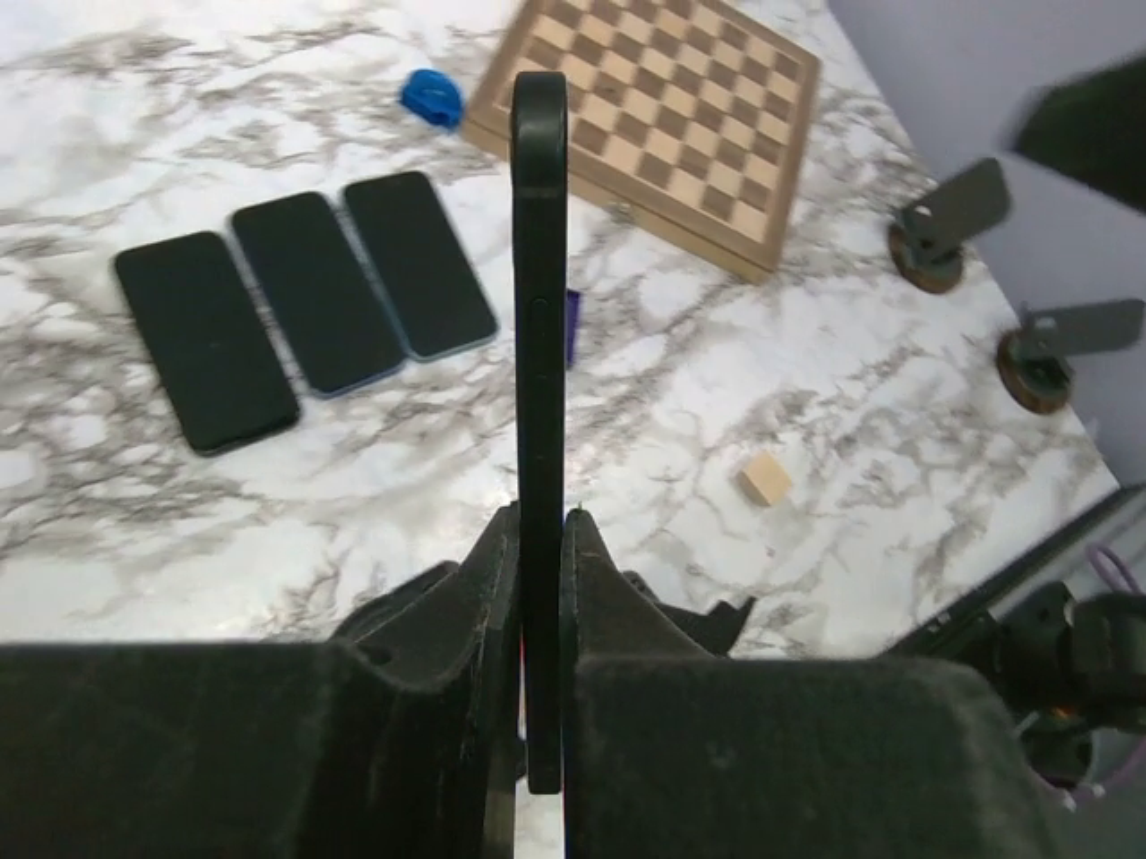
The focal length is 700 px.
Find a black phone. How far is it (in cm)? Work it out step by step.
Position in the image: (432, 287)
Opposite edges: (380, 280), (458, 246)
Apparent span = sqrt((458 - 380)^2 + (280 - 246)^2) = 85 px
Real span: about 6.5 cm
Distance = focal length * real span / apparent span = 700 * 6.5 / 85 = 53.5 cm
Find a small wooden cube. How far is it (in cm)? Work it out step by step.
Position in the image: (765, 482)
Opposite edges: (748, 463), (783, 498)
Apparent span = sqrt((783 - 748)^2 + (498 - 463)^2) = 49 px
Real span: about 3.9 cm
Distance = focal length * real span / apparent span = 700 * 3.9 / 49 = 55.7 cm
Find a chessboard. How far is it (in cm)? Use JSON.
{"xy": [690, 97], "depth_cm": 63.5}
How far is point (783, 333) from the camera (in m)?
0.615
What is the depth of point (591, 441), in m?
0.520
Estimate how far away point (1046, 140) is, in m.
0.163
